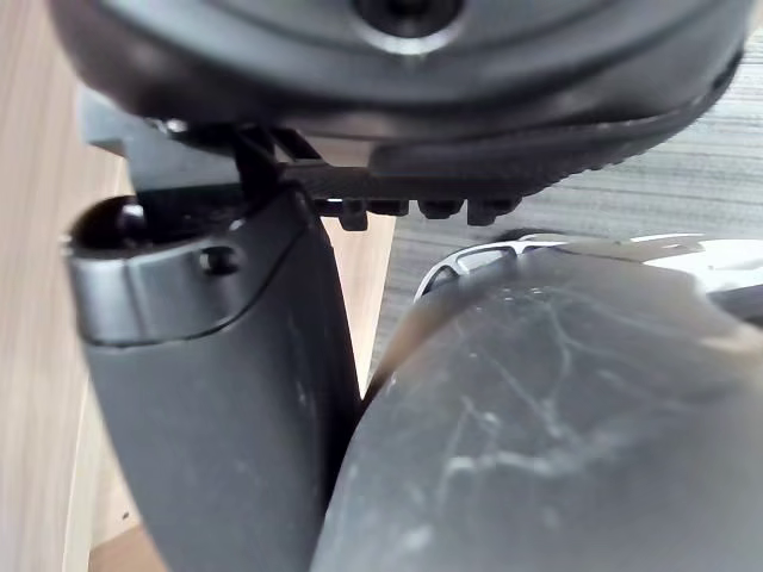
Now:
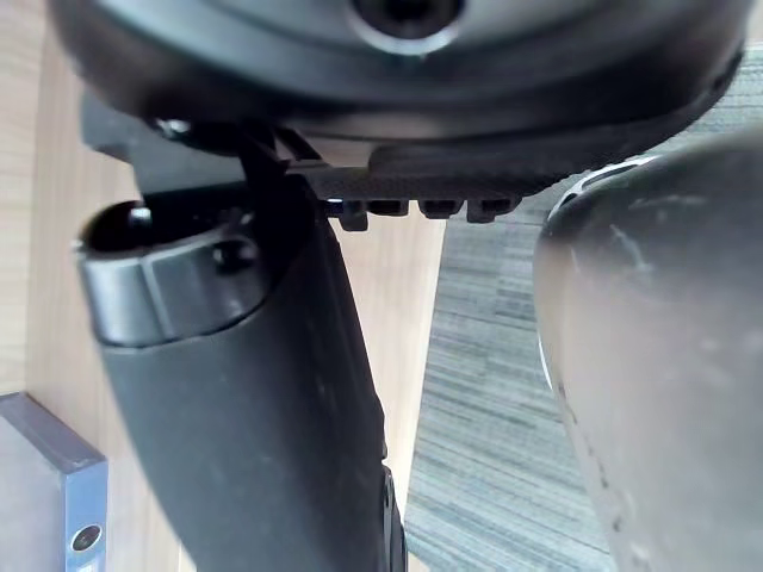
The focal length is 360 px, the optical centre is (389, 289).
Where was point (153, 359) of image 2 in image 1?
moved
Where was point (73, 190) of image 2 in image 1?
out of view
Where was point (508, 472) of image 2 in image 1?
hidden
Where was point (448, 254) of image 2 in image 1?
[393, 275]
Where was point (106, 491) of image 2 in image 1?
out of view
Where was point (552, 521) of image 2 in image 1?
hidden
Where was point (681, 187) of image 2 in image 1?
moved
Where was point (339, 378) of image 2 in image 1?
on the gripper
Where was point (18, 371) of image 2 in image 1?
out of view
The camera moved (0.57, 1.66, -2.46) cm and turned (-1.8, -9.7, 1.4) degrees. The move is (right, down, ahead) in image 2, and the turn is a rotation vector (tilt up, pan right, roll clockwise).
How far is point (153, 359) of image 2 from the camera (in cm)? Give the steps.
In image 1: it moved, so can't triangulate
Depth ≈ 4.9 cm
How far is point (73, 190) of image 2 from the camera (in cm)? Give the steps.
In image 1: out of view, so can't triangulate
Depth ≈ 35.2 cm
